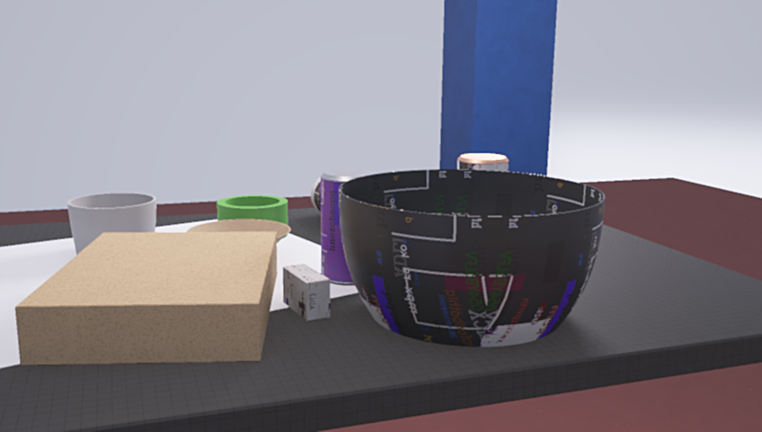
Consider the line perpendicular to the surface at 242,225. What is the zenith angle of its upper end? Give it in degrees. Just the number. 44
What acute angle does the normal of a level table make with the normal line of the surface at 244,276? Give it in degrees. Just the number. 0
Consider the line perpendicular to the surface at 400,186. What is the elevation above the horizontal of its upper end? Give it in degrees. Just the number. 2
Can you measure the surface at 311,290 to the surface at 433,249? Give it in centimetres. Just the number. 15.3
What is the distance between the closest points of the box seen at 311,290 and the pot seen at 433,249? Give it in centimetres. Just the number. 2.0
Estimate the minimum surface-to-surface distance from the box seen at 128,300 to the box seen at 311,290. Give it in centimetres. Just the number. 1.2
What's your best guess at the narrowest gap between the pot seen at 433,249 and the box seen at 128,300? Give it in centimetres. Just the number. 7.4
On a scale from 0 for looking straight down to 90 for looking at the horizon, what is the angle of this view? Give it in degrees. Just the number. 78
